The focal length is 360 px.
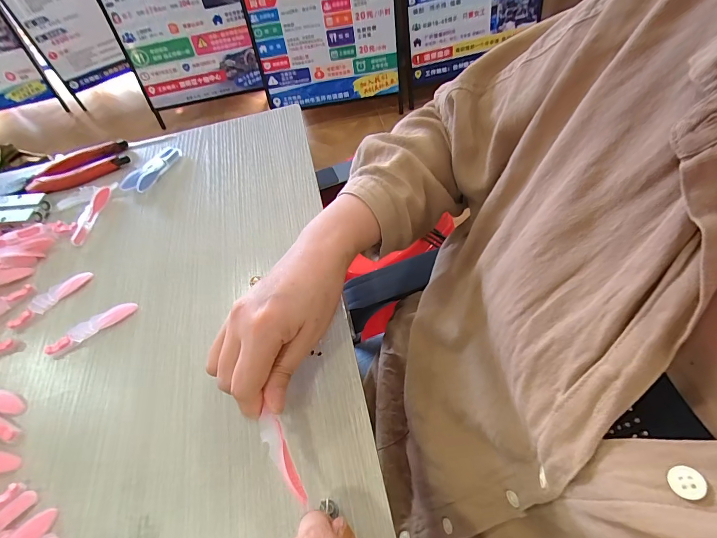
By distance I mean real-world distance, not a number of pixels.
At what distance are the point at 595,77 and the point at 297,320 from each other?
0.226 meters

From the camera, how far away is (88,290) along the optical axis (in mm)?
349

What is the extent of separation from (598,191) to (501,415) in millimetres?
156

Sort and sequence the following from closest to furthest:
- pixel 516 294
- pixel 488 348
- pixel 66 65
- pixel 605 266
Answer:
1. pixel 605 266
2. pixel 516 294
3. pixel 488 348
4. pixel 66 65

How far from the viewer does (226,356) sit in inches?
9.02

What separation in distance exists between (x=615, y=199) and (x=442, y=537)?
28.8 cm

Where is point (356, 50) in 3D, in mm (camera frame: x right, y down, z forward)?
(-10, -918, 1511)

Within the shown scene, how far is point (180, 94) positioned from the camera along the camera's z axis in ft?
5.991

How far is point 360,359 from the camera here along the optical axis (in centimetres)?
46.3

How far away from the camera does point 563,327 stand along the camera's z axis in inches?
7.40

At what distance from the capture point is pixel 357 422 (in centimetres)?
25.6

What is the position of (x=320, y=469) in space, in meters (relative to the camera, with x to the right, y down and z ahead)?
(-0.026, 0.134, 0.241)

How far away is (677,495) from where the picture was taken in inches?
5.49

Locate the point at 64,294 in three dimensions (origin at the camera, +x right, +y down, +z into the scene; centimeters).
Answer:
(-28.5, 2.4, 34.8)

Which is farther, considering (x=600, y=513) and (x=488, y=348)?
(x=488, y=348)

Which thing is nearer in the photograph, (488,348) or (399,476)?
(488,348)

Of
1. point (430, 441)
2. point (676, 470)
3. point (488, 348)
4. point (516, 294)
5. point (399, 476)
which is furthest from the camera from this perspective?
point (399, 476)

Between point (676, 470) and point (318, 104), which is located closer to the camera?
point (676, 470)

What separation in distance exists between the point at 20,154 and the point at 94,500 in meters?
1.637

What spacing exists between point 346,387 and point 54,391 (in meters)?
0.245

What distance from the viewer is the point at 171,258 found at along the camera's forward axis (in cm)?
35.9

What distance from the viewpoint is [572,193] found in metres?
0.195

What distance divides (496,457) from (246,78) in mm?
1925
